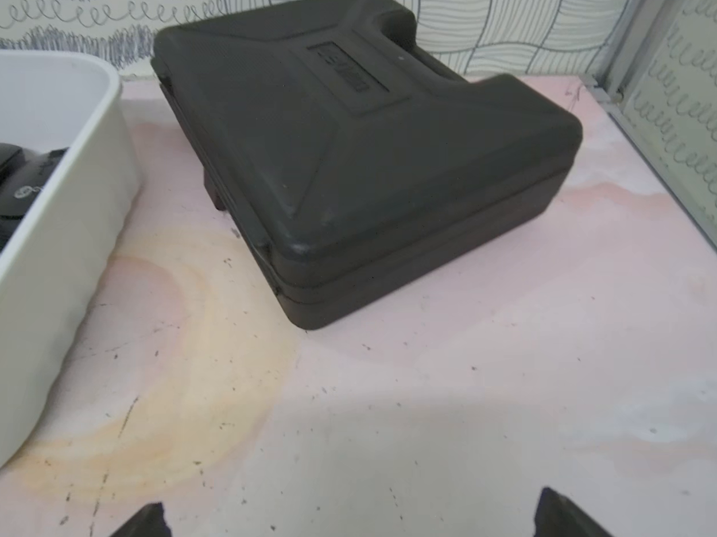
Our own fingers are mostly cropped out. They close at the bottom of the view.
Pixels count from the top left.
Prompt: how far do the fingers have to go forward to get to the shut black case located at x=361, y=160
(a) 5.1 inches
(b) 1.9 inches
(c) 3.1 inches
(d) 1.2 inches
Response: a

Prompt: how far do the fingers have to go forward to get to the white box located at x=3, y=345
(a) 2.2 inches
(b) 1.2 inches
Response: a

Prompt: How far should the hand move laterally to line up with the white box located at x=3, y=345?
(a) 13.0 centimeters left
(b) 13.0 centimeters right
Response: a

